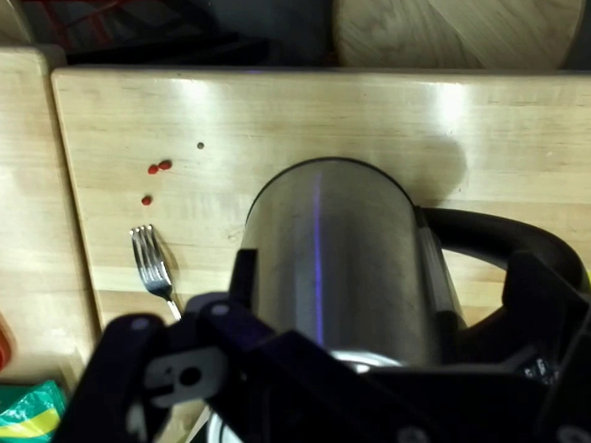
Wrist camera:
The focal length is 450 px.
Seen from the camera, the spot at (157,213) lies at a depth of 40.0 cm.
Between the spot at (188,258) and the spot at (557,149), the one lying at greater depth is the spot at (188,258).
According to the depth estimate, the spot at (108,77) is 35.5 cm from the camera.
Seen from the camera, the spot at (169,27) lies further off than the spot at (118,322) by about 120.0 cm.
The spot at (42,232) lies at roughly 41.5 cm from the camera.
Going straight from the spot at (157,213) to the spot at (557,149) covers 33.5 cm.
